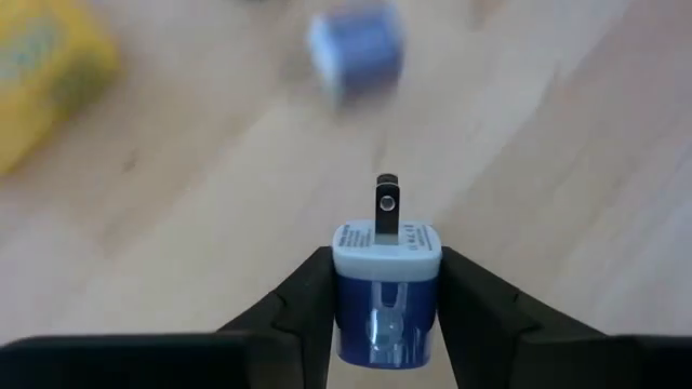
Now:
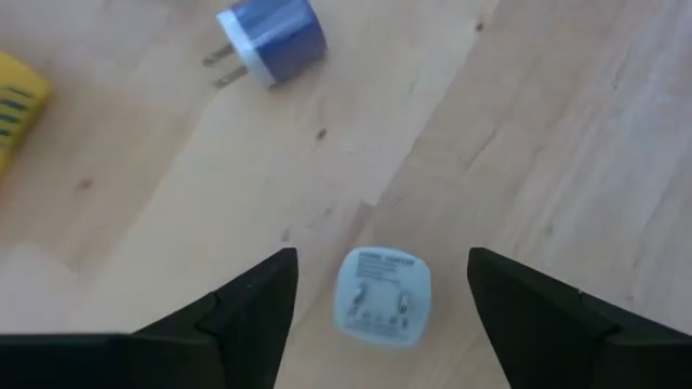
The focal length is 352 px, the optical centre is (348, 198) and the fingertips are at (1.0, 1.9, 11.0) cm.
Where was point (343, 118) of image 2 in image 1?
[402, 149]
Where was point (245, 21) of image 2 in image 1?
[337, 33]
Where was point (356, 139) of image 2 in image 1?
[411, 172]
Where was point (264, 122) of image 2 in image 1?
[325, 136]
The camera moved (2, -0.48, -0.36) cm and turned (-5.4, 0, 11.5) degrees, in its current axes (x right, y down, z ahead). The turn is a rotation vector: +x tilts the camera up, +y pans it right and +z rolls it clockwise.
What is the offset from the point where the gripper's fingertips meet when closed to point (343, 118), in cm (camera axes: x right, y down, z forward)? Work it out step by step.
Same point in image 1: (402, 149)
Lens distortion: small
Corrected for the turn = (402, 149) rotated by (5.4, 0, -11.5) degrees = (389, 105)
Shift in x = 389 - 343 = 46 px
Pixels from centre = 389 - 348 = 41 px
Depth = (focal length * move right - pixels from centre * move ahead) / shift = (352 * 2 - 41 * (-0.36)) / 46 = (704 - (-14.76)) / 46 = 718.76 / 46 = 15.6 cm
Right of the camera = (x - centre x) * depth / focal length = (343 - 348) * 15.6 / 352 = -0.2 cm
Down from the camera = (y - centre y) * depth / focal length = (118 - 198) * 15.6 / 352 = -3.5 cm
Offset = (right, down, depth) - fingertips = (-0.2, -3.5, 15.6) - (1.0, 1.9, 11.0) = (-1.2, -5.4, 4.6) cm
Between the fingers? no
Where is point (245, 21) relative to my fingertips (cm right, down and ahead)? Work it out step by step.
Same point in image 1: (337, 33)
Lens distortion: small
Corrected for the turn = (337, 33) rotated by (5.4, 0, -11.5) degrees = (299, -3)
Shift in x = 299 - 245 = 54 px
Pixels from centre = 299 - 348 = -49 px
Depth = (focal length * move right - pixels from centre * move ahead) / shift = (352 * 2 - (-49) * (-0.36)) / 54 = (704 - 17.64) / 54 = 686.36 / 54 = 12.7 cm
Right of the camera = (x - centre x) * depth / focal length = (245 - 348) * 12.7 / 352 = -3.7 cm
Down from the camera = (y - centre y) * depth / focal length = (21 - 198) * 12.7 / 352 = -6.4 cm
Offset = (right, down, depth) - fingertips = (-3.7, -6.4, 12.7) - (1.0, 1.9, 11.0) = (-4.7, -8.3, 1.7) cm
Between the fingers? no
